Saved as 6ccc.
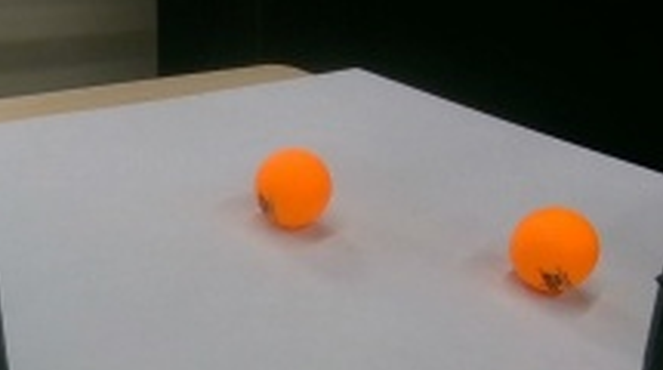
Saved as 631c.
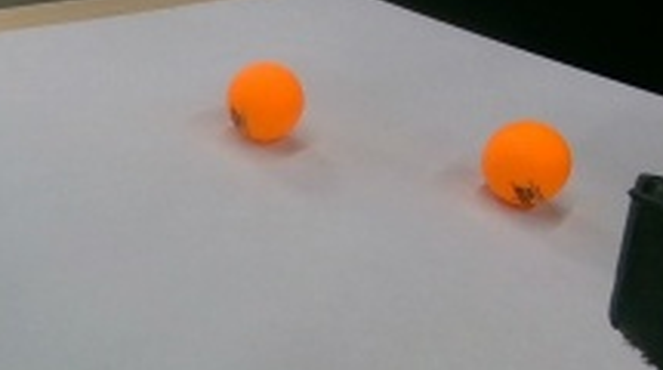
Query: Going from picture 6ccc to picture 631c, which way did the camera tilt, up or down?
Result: down
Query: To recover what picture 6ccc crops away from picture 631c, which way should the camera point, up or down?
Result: down
